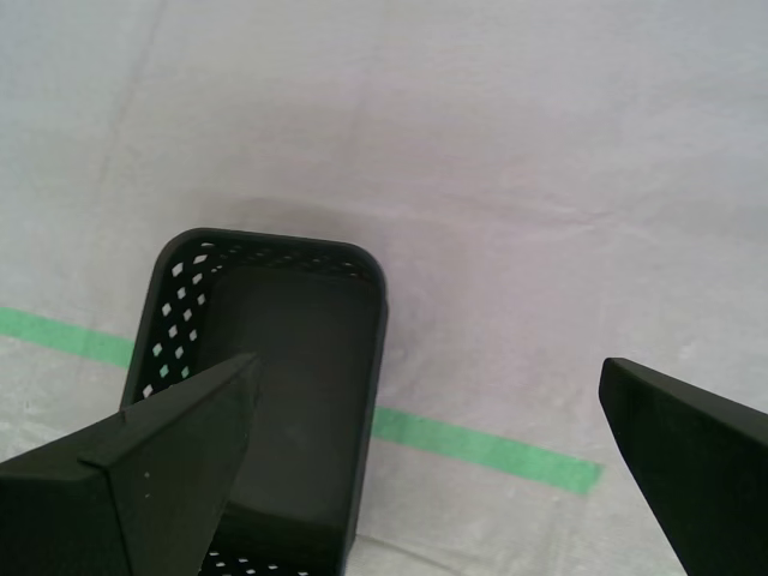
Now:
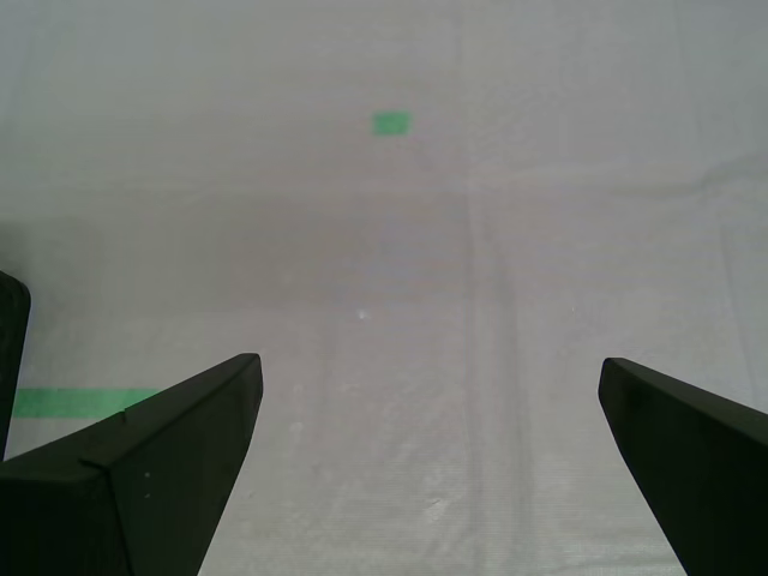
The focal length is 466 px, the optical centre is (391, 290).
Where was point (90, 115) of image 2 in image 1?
[455, 103]
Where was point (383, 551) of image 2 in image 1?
out of view
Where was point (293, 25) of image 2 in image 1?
[713, 22]
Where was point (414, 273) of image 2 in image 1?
out of view
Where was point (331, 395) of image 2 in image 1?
hidden
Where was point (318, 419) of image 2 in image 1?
hidden
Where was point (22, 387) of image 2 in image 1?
[383, 406]
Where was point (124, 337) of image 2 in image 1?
[494, 378]
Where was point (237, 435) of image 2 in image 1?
on the gripper
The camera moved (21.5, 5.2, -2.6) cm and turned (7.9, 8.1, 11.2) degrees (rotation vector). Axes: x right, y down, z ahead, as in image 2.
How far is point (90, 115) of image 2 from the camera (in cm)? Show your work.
Match in image 1: (455, 103)
Lens distortion: small
Corrected for the turn = (455, 103) rotated by (-7.9, -8.1, -11.2) degrees = (358, 172)
Shift in x = 358 - 90 = 268 px
Pixels from centre = 358 - 391 = -33 px
Depth = (focal length * move right - pixels from centre * move ahead) / shift = (466 * 21.5 - (-33) * (-2.6)) / 268 = (10019 - 85.8) / 268 = 9933.2 / 268 = 37.1 cm
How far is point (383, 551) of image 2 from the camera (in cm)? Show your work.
Match in image 1: out of view, so can't triangulate
Depth by eye ≈ 26.5 cm
